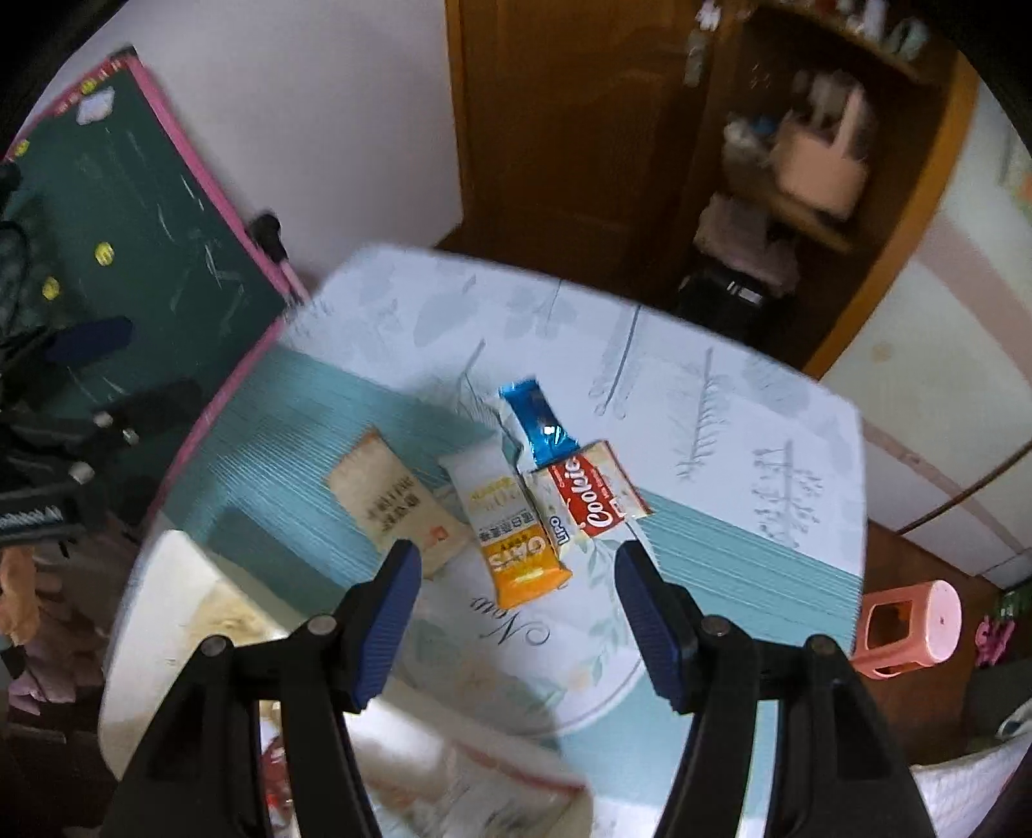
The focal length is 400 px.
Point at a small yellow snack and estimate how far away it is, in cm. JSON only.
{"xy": [524, 565], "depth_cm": 25.0}
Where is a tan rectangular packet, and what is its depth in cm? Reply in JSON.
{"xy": [385, 499], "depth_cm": 27.9}
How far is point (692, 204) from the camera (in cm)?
102.1
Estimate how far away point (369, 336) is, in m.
0.378
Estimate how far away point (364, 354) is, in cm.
36.5
